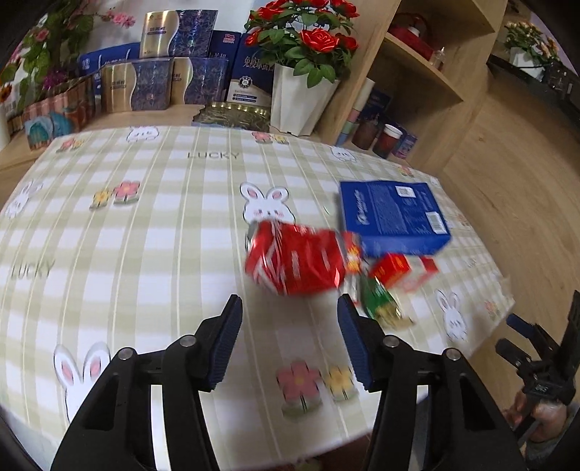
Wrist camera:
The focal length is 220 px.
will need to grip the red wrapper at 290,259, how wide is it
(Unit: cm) Maybe 9.2 cm.
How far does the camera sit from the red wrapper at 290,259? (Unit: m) Estimated at 0.213 m.
